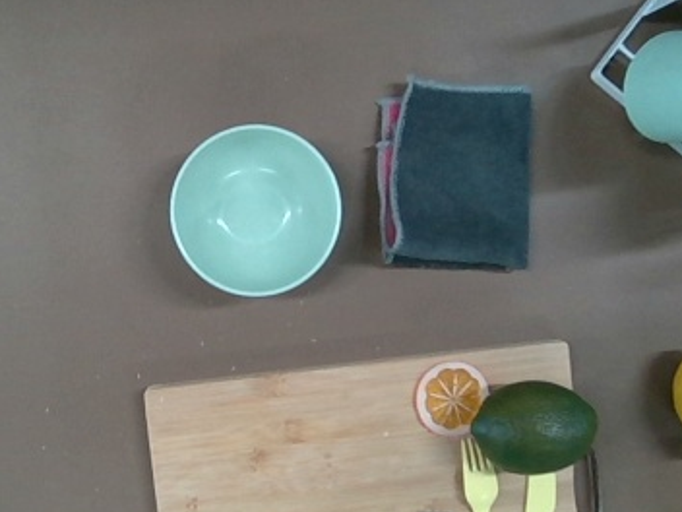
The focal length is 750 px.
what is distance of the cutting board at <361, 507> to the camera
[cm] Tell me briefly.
Roughly 58.5 centimeters from the viewpoint.

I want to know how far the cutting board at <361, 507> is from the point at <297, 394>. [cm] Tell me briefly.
10.2 centimeters or so.

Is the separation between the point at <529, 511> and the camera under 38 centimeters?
Nope

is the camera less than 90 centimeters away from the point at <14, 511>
Yep

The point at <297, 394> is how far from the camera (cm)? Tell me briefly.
Depth: 57.4 centimeters.

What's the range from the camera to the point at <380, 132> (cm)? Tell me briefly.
Roughly 59.0 centimeters from the viewpoint.

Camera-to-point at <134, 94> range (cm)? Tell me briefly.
Estimated at 56.0 centimeters.

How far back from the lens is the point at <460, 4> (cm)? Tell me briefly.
Approximately 59.6 centimeters.

